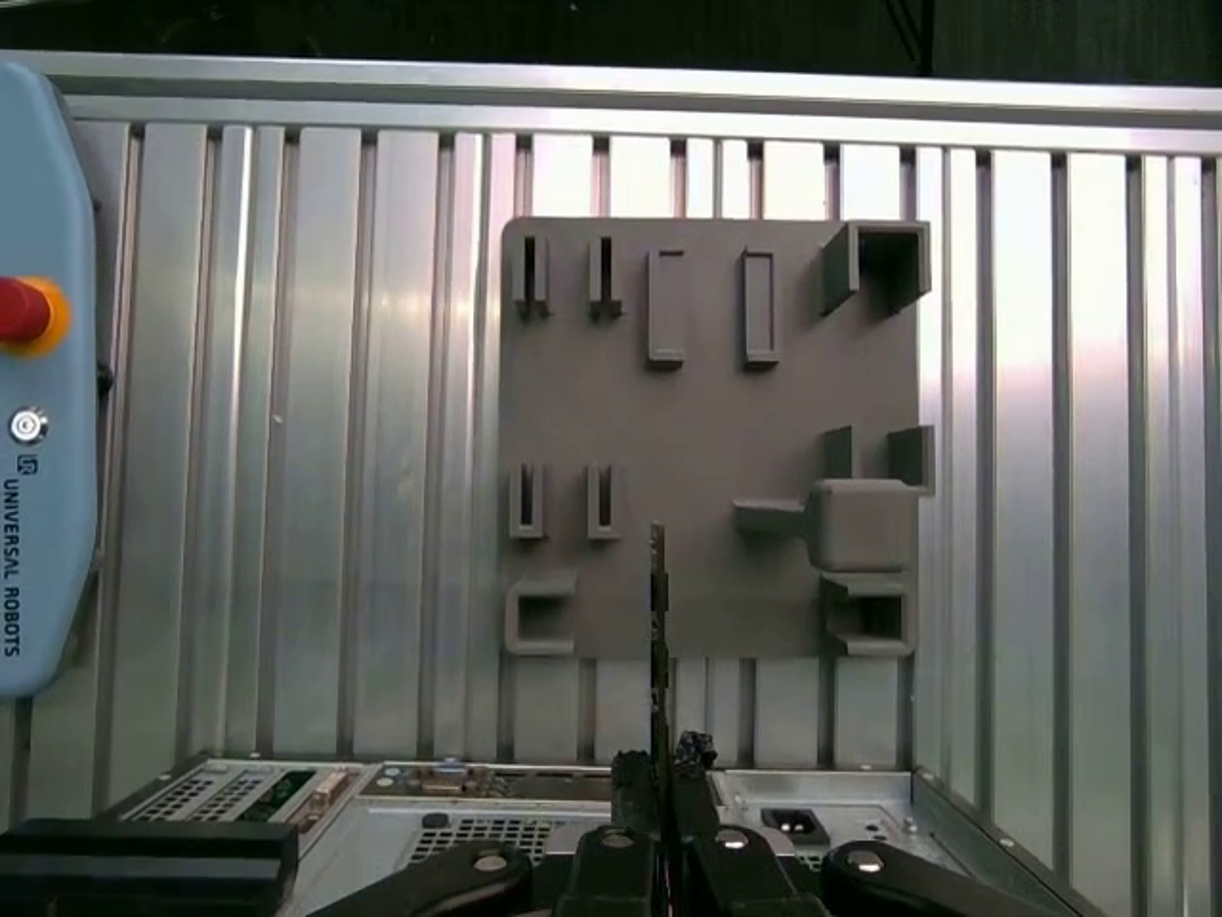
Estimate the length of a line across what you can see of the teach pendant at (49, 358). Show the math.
True size ≈ 27.7 cm
Edges: (49, 83), (49, 682)
Size in the image = 682 − 83 = 599 px
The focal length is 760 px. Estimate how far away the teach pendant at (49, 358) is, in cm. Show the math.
Distance = focal length × true size / size in the image = 760 × 27.7 / 599 = 35.1 cm
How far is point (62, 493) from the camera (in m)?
0.336
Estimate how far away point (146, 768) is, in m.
0.364
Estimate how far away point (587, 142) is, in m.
0.383
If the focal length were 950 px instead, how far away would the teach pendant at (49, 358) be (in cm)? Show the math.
Distance = focal length × true size / size in the image = 950 × 27.7 / 599 = 43.9 cm
